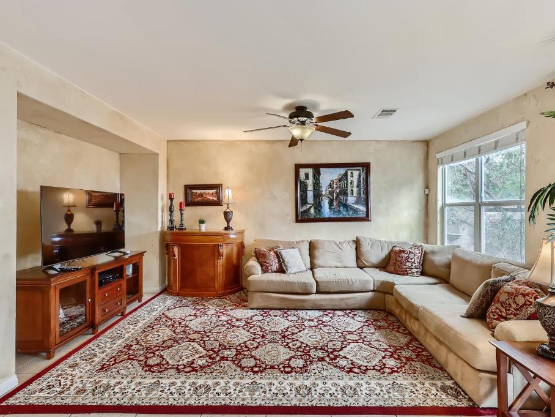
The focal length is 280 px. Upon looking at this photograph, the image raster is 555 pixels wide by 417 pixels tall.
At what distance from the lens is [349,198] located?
499 centimetres

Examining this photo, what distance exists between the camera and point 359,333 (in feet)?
10.1

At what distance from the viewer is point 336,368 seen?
94.1 inches

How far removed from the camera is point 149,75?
256cm

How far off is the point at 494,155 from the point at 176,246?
4.68 metres

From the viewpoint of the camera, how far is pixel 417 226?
501 centimetres

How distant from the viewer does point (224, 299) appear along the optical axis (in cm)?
433

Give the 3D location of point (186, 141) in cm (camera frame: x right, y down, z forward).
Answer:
(-162, -120, 503)

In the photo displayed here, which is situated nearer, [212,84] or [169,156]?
[212,84]

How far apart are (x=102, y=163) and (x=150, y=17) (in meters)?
3.10

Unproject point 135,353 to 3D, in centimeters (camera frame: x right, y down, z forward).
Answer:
(-135, 139, 270)

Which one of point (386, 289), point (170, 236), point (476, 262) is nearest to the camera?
point (476, 262)

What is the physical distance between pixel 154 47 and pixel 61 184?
7.79 feet

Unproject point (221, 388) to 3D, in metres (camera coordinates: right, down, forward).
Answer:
(-0.43, 1.39, 2.18)

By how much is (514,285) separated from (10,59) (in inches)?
171

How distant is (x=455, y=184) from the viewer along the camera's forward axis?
4.33 metres

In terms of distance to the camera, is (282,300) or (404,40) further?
(282,300)

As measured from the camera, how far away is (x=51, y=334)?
8.43ft

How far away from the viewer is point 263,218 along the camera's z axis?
504cm

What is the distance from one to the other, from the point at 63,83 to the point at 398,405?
12.9ft

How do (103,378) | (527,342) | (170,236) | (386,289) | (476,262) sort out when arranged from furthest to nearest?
(170,236)
(386,289)
(476,262)
(103,378)
(527,342)

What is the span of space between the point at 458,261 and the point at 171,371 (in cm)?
342
